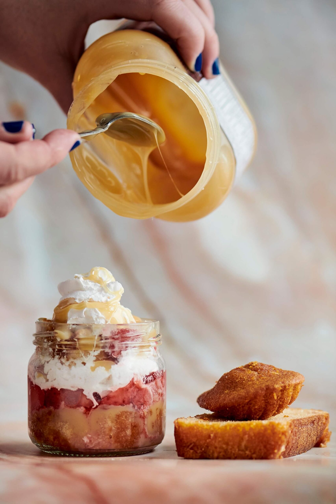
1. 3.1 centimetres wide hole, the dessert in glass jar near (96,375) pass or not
No.
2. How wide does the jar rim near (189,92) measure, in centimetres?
I'd put it at 8.7 centimetres.
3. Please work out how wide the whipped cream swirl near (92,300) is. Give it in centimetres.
About 3.9 centimetres across.
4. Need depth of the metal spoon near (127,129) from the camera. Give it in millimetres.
Roughly 523 millimetres.
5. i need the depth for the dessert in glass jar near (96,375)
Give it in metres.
0.464 metres from the camera.
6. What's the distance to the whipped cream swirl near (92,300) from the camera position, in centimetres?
48.1 centimetres, roughly.
